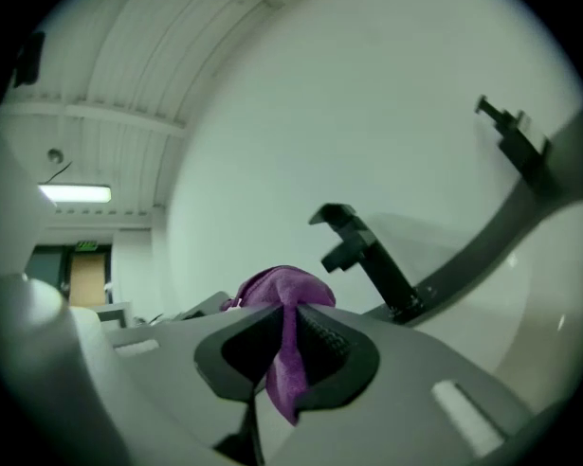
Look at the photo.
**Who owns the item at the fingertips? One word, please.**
Unknown

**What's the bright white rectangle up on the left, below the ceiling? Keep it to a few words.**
A ceiling light

**Depth estimate for the cloth at pixel (283,295), please. (Unit: millimetres)**
About 108 mm from the camera.

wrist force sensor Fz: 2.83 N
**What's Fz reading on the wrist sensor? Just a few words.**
2.83 N

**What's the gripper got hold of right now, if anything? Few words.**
A purple cloth

